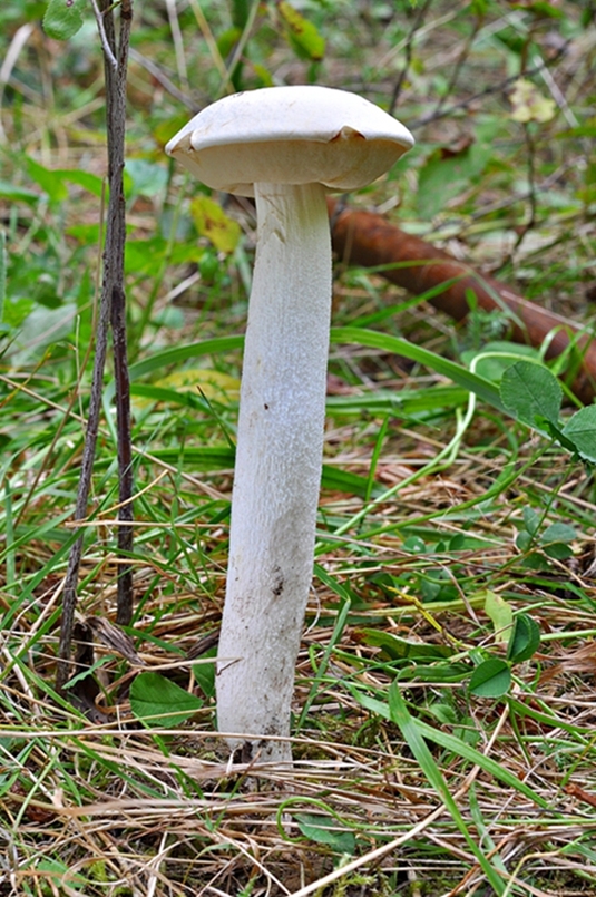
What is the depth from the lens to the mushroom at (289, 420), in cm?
55.8
